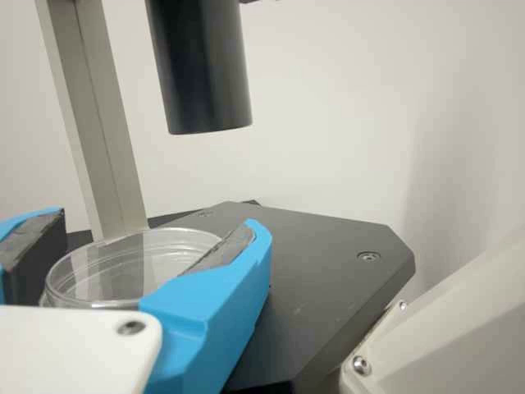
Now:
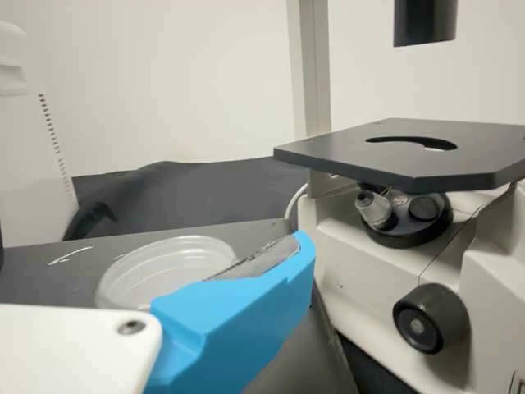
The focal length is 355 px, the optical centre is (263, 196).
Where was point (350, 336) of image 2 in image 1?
out of view
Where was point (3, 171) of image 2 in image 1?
out of view
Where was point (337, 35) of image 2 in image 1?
hidden
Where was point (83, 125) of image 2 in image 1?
out of view
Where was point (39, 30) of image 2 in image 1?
out of view
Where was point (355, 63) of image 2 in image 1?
hidden
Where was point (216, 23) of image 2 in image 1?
hidden
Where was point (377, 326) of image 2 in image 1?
out of view
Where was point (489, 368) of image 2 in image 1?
out of view
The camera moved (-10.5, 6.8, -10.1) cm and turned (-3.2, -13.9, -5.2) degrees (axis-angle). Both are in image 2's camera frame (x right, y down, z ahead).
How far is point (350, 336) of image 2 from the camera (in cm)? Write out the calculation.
Same point in image 1: out of view, so can't triangulate
Depth by eye ≈ 35.4 cm
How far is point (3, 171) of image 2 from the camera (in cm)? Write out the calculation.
Same point in image 1: out of view, so can't triangulate
Depth by eye ≈ 46.1 cm
